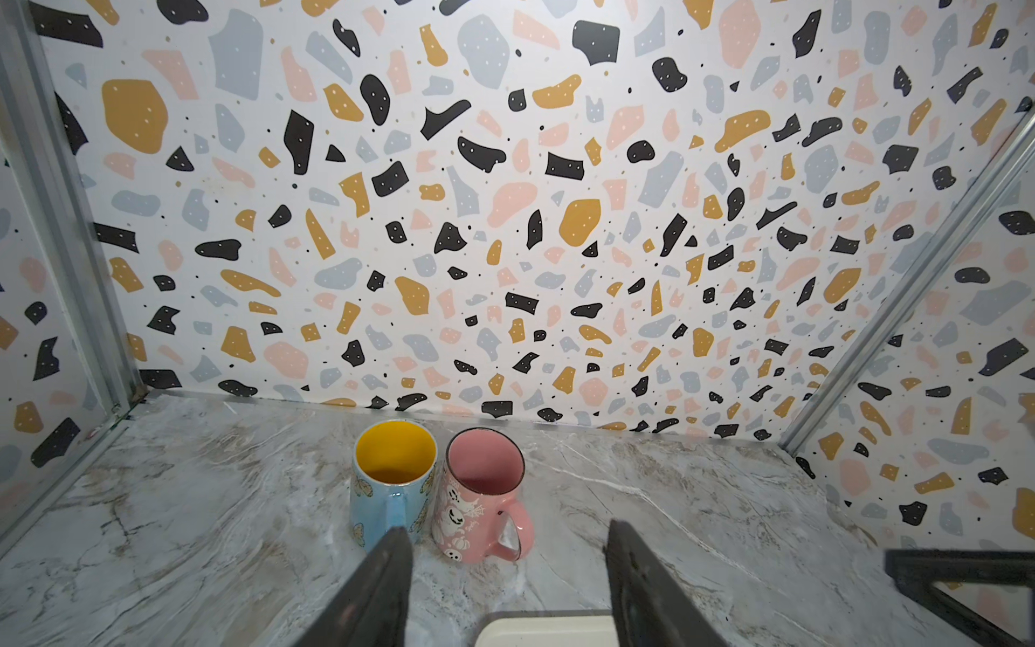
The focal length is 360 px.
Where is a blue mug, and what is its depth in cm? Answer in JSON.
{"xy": [397, 450], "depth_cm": 41.3}
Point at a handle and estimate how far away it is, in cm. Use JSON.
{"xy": [515, 510], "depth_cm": 35.5}
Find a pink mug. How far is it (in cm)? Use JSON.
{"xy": [483, 470], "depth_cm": 42.8}
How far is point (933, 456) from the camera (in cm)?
60.6
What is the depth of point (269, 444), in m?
0.478
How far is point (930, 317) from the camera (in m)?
0.630
